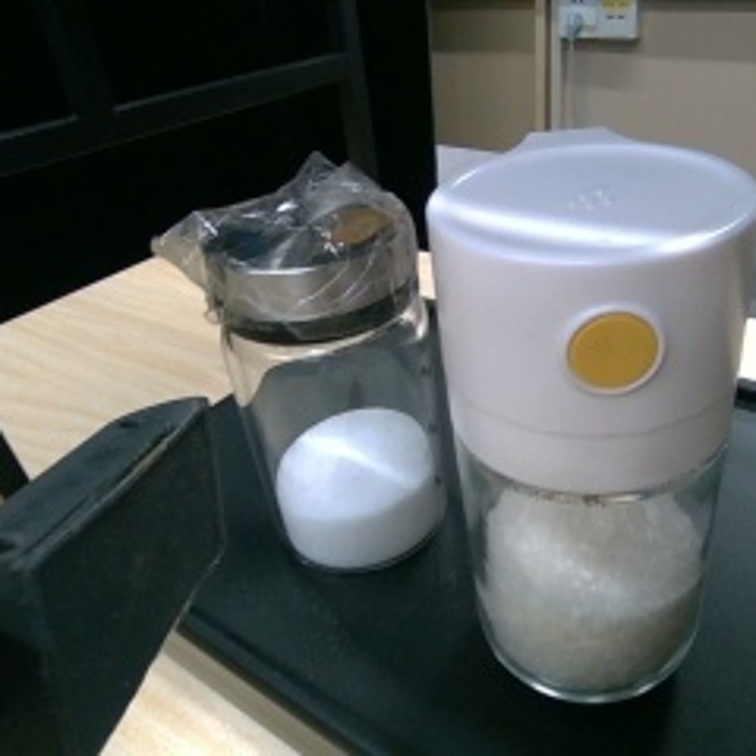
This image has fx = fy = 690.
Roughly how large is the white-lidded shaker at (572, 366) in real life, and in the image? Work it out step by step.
Physical size ≈ 13.4 cm
Endpoints: (529, 685), (604, 139)
Size in pixels = √((604 − 529)² + (685 − 139)²) = 551 px
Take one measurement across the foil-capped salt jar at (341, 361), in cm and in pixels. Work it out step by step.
Physical size ≈ 11.7 cm
Endpoints: (264, 195), (424, 541)
Size in pixels = √((424 − 264)² + (541 − 195)²) = 381 px
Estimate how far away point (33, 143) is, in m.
0.21
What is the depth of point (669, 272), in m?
0.10
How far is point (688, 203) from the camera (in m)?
0.12
